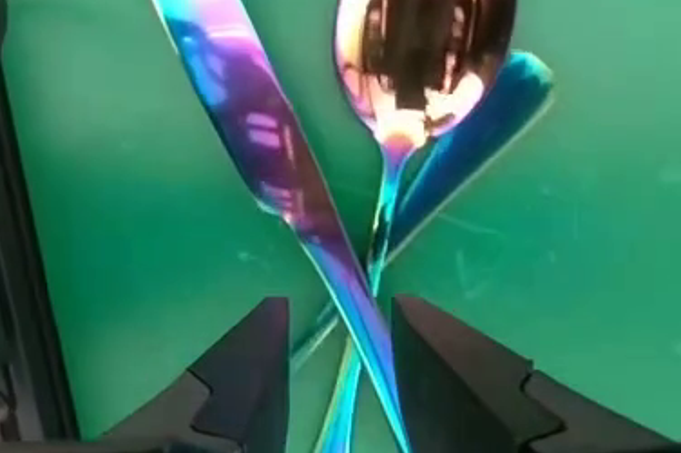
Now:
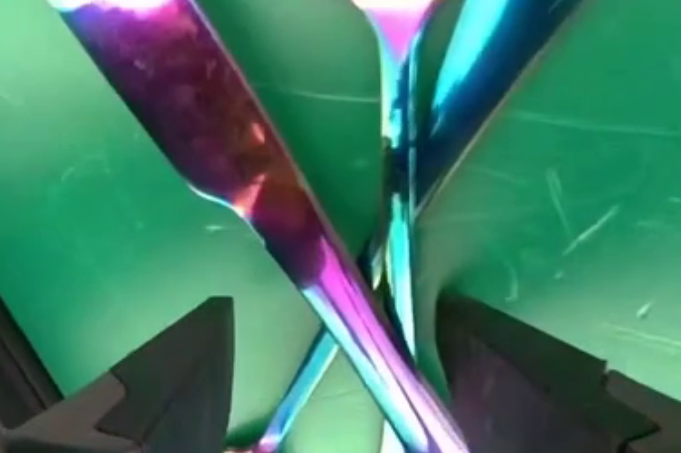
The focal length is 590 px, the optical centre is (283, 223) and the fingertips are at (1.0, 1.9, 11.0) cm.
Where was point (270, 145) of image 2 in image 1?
[319, 185]
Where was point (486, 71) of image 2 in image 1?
[433, 189]
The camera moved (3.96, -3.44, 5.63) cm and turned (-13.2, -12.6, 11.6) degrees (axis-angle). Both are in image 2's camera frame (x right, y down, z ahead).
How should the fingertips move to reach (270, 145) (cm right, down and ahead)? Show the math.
Match in image 1: (319, 185)
Lens distortion: small
Corrected for the turn = (319, 185) rotated by (13.2, 12.6, -11.6) degrees = (434, 19)
Shift in x = 434 - 270 = 164 px
Pixels from centre = 434 - 283 = 151 px
Depth = (focal length * move right - pixels from centre * move ahead) / shift = (590 * 3.96 - 151 * 5.63) / 164 = (2336.4 - 850.13) / 164 = 1486.27 / 164 = 9.1 cm
Right of the camera = (x - centre x) * depth / focal length = (270 - 283) * 9.1 / 590 = -0.2 cm
Down from the camera = (y - centre y) * depth / focal length = (145 - 223) * 9.1 / 590 = -1.2 cm
From the fingertips = (right, down, depth) - fingertips = (-0.2, -1.2, 9.1) - (1.0, 1.9, 11.0) = (-1.2, -3.1, -1.9) cm
If I closed now, would that point be between the fingertips? no
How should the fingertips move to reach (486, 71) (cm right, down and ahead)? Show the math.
Match in image 1: (433, 189)
Lens distortion: small
Corrected for the turn = (433, 189) rotated by (13.2, 12.6, -11.6) degrees = (567, -9)
Shift in x = 567 - 486 = 81 px
Pixels from centre = 567 - 283 = 284 px
Depth = (focal length * move right - pixels from centre * move ahead) / shift = (590 * 3.96 - 284 * 5.63) / 81 = (2336.4 - 1598.92) / 81 = 737.48 / 81 = 9.1 cm
Right of the camera = (x - centre x) * depth / focal length = (486 - 283) * 9.1 / 590 = 3.1 cm
Down from the camera = (y - centre y) * depth / focal length = (71 - 223) * 9.1 / 590 = -2.3 cm
From the fingertips = (right, down, depth) - fingertips = (3.1, -2.3, 9.1) - (1.0, 1.9, 11.0) = (2.1, -4.2, -1.9) cm
If I closed now, would that point be between the fingertips? no
